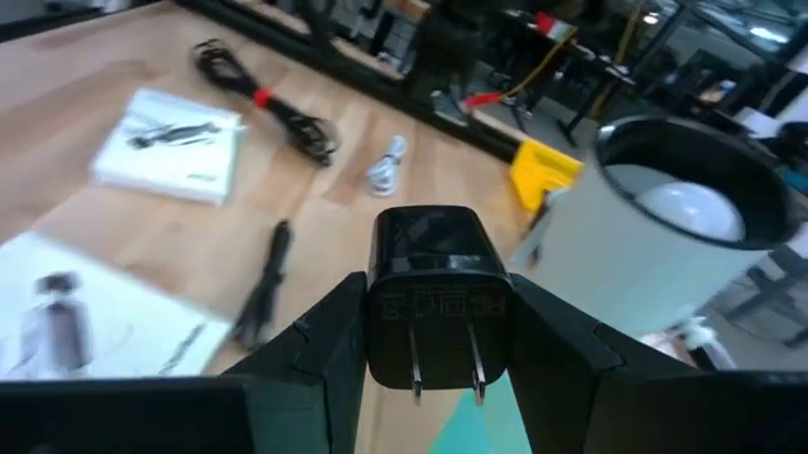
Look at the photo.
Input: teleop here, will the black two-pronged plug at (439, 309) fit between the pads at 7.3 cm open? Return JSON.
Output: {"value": true}
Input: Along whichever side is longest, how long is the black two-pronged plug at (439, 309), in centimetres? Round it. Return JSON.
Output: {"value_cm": 5}
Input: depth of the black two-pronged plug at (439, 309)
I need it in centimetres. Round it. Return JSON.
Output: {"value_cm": 9}
